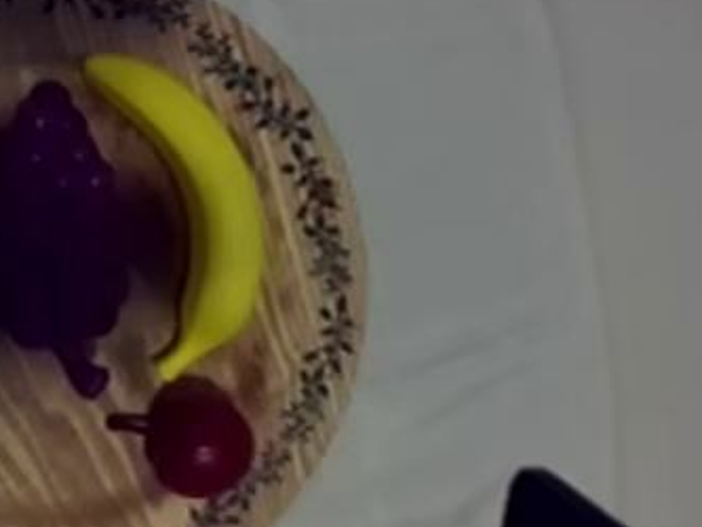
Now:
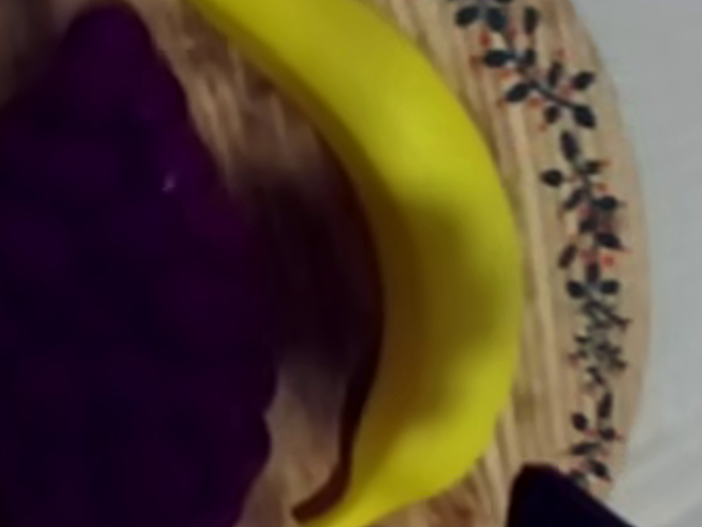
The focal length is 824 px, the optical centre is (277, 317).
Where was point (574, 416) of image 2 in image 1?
[321, 309]
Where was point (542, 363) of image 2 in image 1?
[294, 274]
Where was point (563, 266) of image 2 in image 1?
[300, 218]
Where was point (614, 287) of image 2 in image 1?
[336, 231]
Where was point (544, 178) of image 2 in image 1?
[283, 168]
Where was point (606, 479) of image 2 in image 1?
[350, 353]
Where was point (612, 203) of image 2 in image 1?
[328, 182]
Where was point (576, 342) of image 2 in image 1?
[314, 263]
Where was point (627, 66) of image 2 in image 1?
[336, 108]
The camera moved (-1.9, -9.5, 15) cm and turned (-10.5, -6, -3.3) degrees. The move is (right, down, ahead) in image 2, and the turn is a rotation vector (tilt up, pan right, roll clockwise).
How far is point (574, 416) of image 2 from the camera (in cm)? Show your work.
Same point in image 1: (321, 309)
Lens distortion: too large to triangulate
Depth ≈ 20.9 cm
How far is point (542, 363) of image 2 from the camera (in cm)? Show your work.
Same point in image 1: (294, 274)
Lens distortion: too large to triangulate
Depth ≈ 20.1 cm
